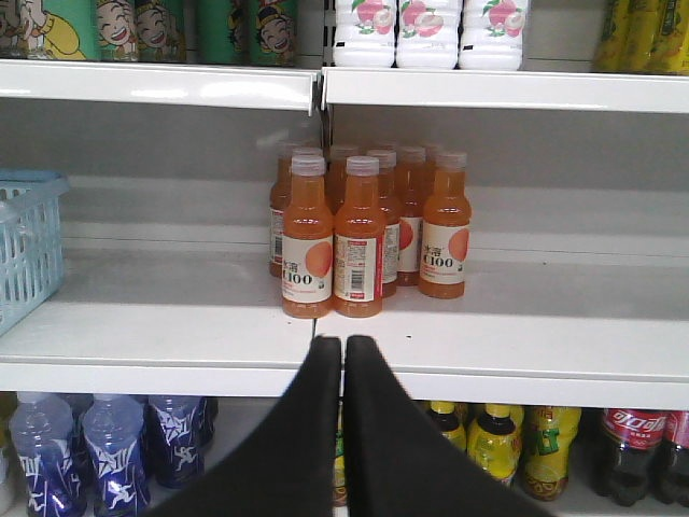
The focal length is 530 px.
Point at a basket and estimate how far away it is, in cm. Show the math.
Position in the image: (32, 266)
Endpoints: (34, 171), (34, 308)
Apparent size = 308 - 171 = 137 px
Real size ~ 18.0 cm
Distance from the camera = focal length * real size / apparent size = 530 * 18.0 / 137 = 69.6 cm
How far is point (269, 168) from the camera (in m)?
0.846
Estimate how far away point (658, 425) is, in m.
0.732
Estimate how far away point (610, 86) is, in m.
0.452
